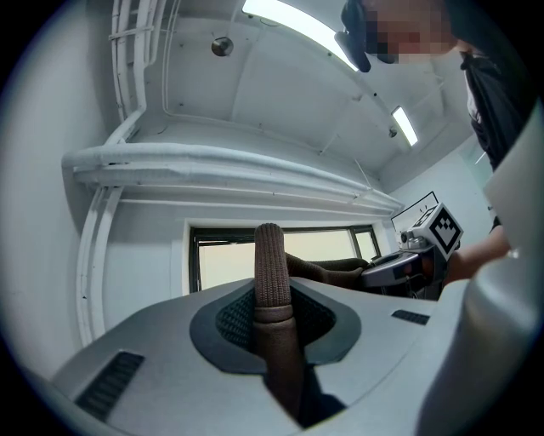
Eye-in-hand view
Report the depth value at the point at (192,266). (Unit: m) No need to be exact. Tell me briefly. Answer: Maybe 1.1 m.
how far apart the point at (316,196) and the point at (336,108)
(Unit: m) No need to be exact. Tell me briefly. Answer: Somewhere around 1.7 m.
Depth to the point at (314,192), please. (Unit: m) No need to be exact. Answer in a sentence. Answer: The point at (314,192) sits about 1.3 m away.
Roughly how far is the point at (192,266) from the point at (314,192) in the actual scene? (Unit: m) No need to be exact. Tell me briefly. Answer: Straight line: 1.5 m.
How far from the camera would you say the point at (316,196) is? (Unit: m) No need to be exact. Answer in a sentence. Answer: It's about 1.4 m away.
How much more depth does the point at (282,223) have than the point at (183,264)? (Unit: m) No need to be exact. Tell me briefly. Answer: 0.6 m more distance.
